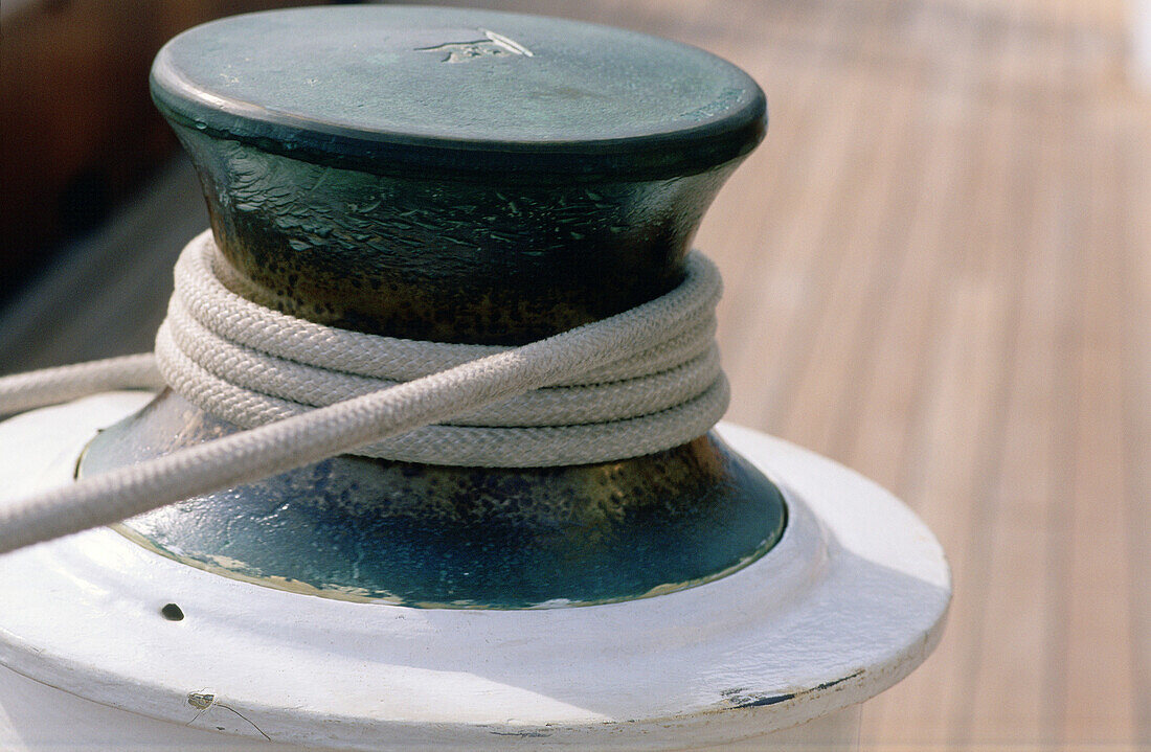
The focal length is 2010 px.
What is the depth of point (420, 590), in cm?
60.0
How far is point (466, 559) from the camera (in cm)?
61.0
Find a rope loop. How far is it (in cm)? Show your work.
Pixel: (496, 435)
Edge pixels: (156, 351), (726, 397)
Apparent size = √((726 - 156)² + (397 - 351)²) = 572 px
Actual size ≈ 18.0 cm
Distance from the camera = focal length · actual size / apparent size = 2010 · 18.0 / 572 = 63.3 cm
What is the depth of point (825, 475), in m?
0.76
